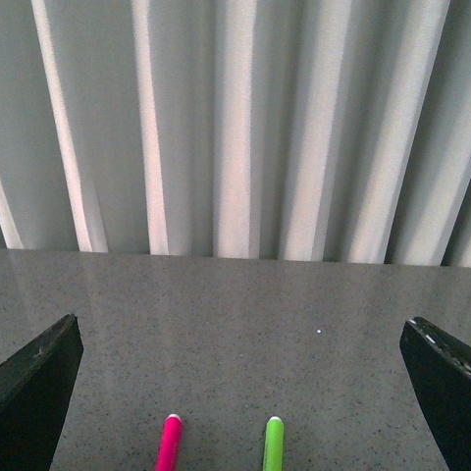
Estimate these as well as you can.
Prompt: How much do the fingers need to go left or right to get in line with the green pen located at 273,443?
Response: Roughly 5 cm to the right.

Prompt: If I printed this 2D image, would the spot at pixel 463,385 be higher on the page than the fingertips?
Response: No.

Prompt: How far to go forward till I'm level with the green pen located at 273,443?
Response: Approximately 13 cm.

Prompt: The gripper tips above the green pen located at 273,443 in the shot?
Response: Yes.

